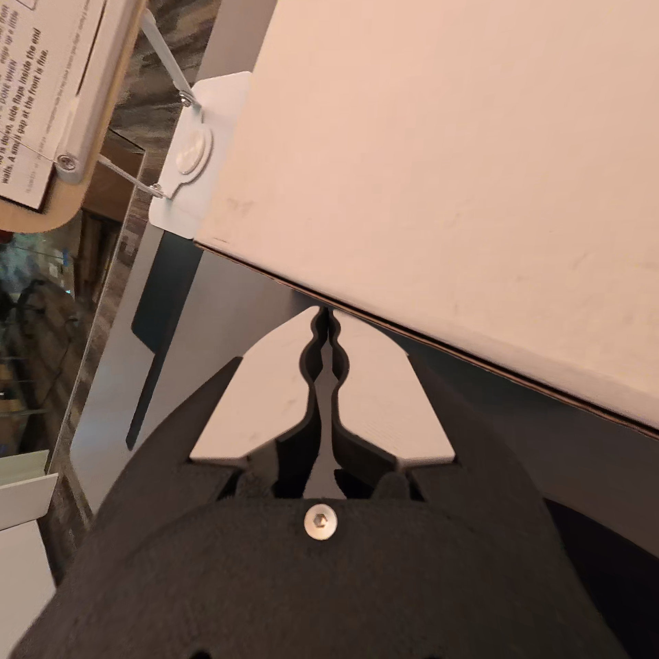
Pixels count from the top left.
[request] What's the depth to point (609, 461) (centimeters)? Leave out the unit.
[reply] 14.4
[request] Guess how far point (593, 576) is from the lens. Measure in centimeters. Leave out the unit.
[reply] 12.8
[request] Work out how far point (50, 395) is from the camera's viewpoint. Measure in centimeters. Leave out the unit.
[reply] 271.2
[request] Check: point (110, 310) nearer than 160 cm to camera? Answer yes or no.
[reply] no
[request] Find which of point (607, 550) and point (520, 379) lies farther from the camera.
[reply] point (607, 550)
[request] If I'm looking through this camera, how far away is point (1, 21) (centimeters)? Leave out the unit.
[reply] 20.8
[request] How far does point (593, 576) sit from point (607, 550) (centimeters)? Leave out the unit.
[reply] 1.3
